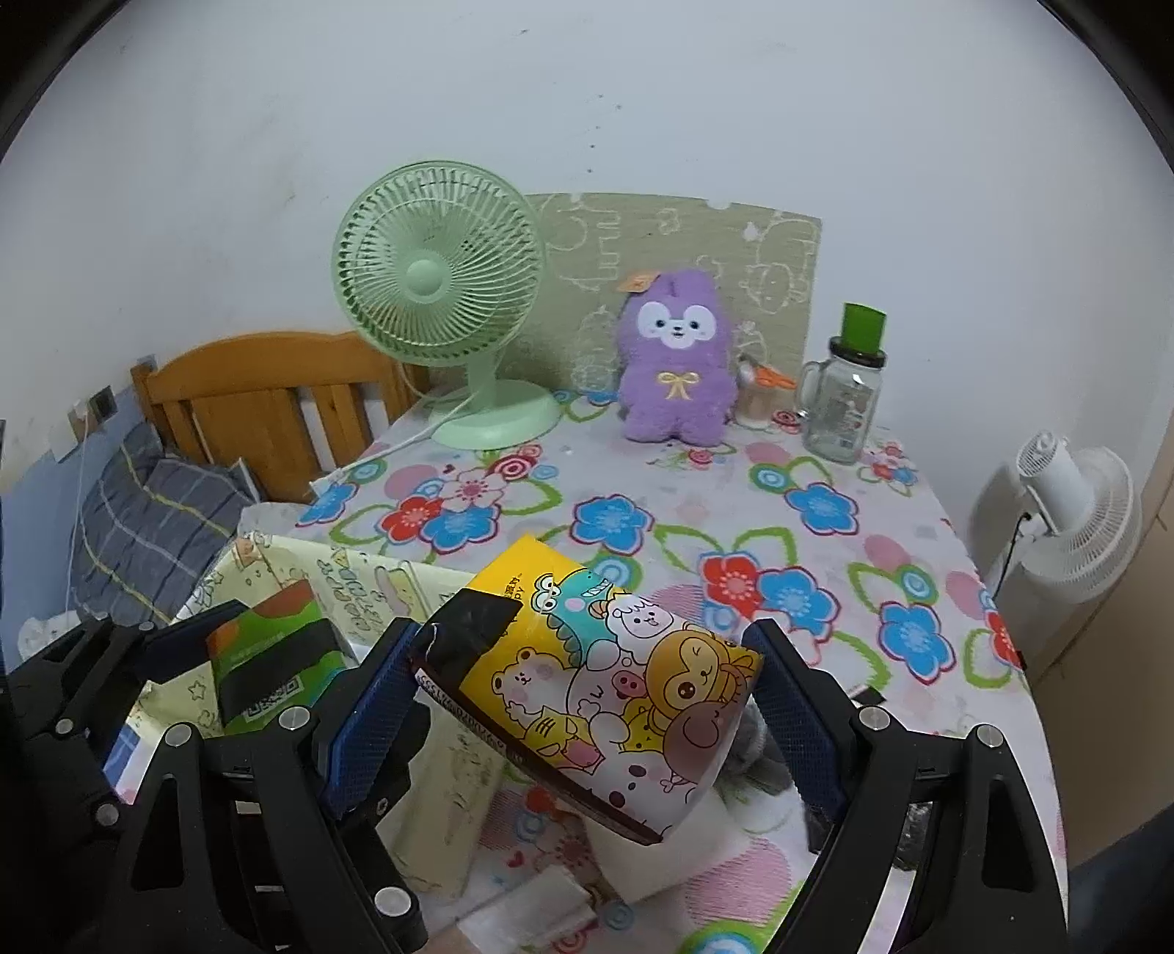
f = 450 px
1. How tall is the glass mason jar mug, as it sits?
It stands 13 cm high.
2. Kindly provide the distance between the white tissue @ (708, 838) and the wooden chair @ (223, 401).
Around 107 cm, point to point.
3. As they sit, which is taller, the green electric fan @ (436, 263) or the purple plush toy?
It's the green electric fan.
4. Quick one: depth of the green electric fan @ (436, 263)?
Approximately 34 cm.
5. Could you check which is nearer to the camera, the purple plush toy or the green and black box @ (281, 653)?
That would be the green and black box.
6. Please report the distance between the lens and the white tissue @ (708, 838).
About 17 cm from the camera.
